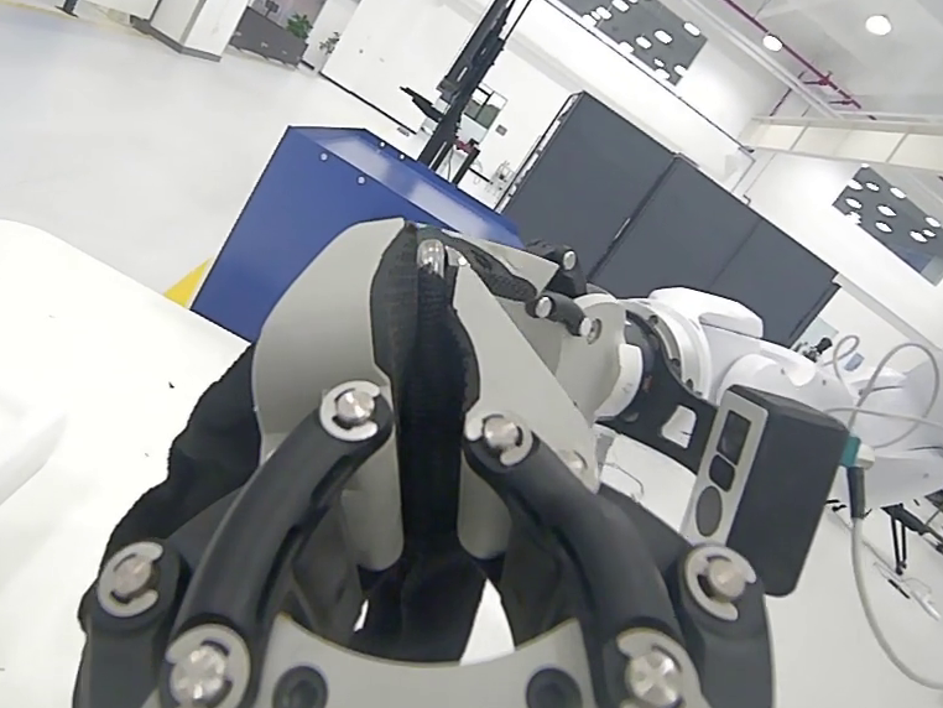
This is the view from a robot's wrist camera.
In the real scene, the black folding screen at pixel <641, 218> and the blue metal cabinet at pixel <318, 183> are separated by 3.822 metres, point to point.
